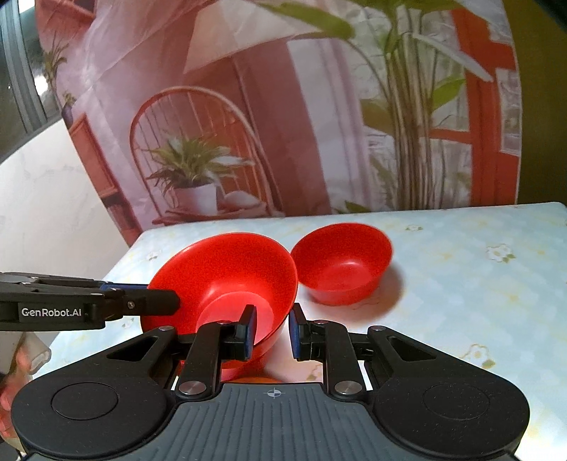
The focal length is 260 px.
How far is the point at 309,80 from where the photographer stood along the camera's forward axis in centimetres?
37.9

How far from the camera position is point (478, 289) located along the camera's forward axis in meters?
0.229

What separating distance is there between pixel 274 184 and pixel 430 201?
0.319 meters

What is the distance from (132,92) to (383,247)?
650 millimetres

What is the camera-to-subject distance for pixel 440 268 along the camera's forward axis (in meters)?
0.277

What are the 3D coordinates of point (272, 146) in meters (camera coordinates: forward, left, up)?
(0.494, -0.002, 0.197)

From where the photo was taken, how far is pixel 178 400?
53 mm

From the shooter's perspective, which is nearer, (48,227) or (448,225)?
(448,225)

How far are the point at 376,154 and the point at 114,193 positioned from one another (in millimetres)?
815

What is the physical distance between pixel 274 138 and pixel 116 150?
51.2cm

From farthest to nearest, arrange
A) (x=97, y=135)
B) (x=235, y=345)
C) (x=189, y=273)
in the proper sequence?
(x=97, y=135), (x=189, y=273), (x=235, y=345)

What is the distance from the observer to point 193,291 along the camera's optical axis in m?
0.198

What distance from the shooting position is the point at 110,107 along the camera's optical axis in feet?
1.842

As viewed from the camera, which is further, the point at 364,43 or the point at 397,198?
the point at 397,198

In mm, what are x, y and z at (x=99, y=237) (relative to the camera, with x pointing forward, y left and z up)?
(997, 763, 44)

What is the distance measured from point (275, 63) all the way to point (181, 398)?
48.0cm

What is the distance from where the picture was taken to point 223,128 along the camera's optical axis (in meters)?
0.502

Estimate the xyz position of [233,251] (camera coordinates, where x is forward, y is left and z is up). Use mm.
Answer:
(197, 28, -3)

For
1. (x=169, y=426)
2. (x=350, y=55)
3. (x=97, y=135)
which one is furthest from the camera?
(x=97, y=135)

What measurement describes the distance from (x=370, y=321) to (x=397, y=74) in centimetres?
36.2

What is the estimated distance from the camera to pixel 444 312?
22.9 cm

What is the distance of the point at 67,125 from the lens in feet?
2.170

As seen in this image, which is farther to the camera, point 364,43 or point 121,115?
point 121,115
